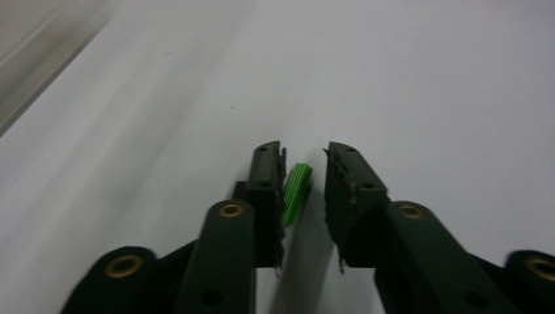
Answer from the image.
[request] please estimate depth for the point at x=516, y=104
(in mm) Answer in JSON.
[reply] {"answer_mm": 138}
[request] please estimate depth for the point at x=418, y=216
(in mm) Answer in JSON.
[reply] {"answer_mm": 68}
[request] please estimate depth for the point at x=274, y=121
(in mm) Answer in JSON.
[reply] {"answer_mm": 126}
[request] please estimate depth for the point at x=45, y=261
(in mm) Answer in JSON.
[reply] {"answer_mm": 96}
[request] please estimate depth for the point at x=67, y=88
(in mm) Answer in JSON.
[reply] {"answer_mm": 128}
[request] please estimate depth for the point at x=100, y=89
(in mm) Answer in JSON.
[reply] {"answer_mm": 129}
